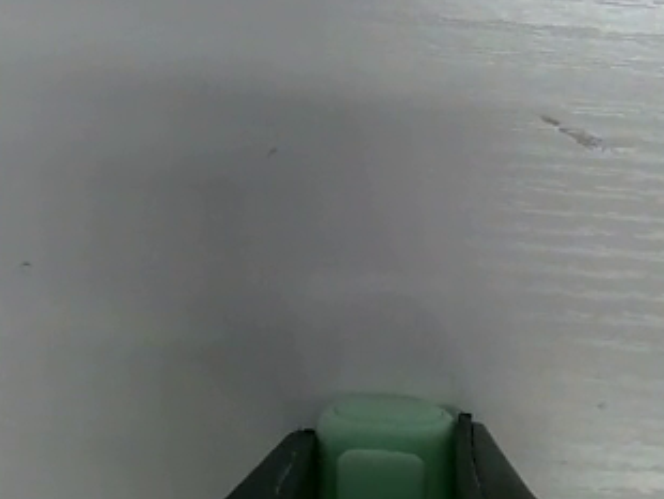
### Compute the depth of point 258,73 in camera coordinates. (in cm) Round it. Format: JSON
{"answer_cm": 14}

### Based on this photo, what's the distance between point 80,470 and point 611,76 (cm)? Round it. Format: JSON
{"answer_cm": 12}

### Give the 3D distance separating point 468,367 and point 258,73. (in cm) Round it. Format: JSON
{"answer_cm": 6}

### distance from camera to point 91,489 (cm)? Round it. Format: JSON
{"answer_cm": 16}

